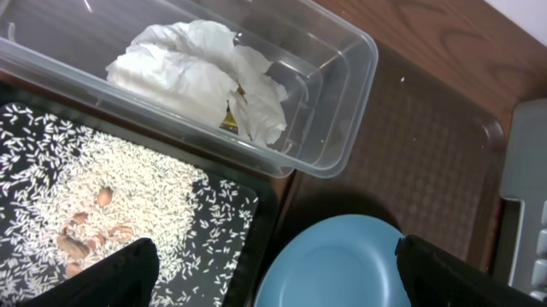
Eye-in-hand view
Of pixel [420, 267] and pixel [108, 83], the shallower in depth is pixel [420, 267].
Pixel [532, 252] has a depth from the camera of 352 millimeters.
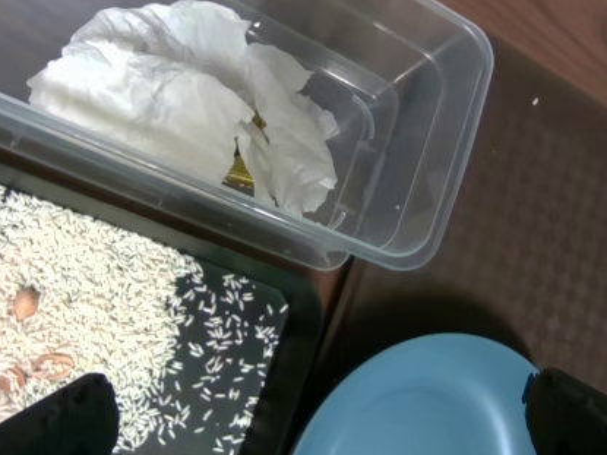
Of pixel [530, 306] and pixel [152, 236], the shallower in depth is pixel [152, 236].
Pixel [187, 170] has a depth from the camera of 215 millimeters.
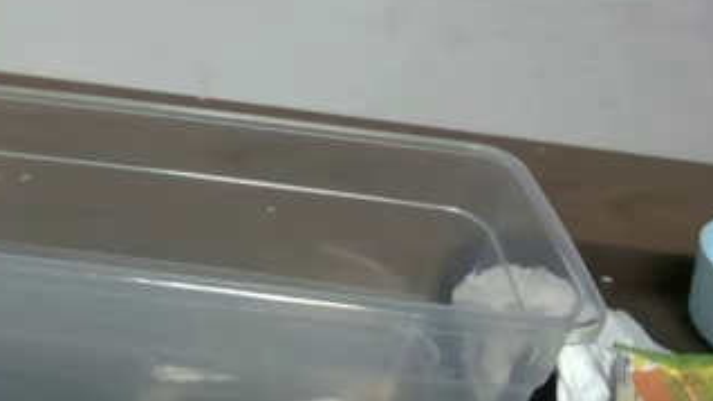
Of pixel [397, 202] and pixel [604, 90], the shallower in depth is pixel [397, 202].
Pixel [7, 164] has a depth from the camera of 329 millimeters.
